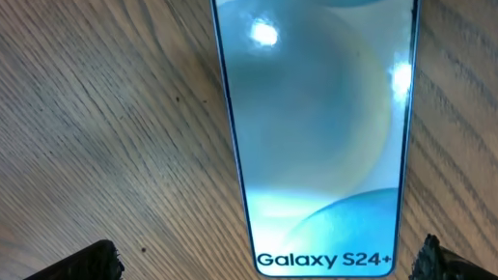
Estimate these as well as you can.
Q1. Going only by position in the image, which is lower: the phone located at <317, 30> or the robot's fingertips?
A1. the robot's fingertips

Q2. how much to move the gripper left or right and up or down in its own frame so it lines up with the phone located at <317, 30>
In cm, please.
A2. right: 1.8, up: 6.0

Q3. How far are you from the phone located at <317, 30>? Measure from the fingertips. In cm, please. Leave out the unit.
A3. 8.3

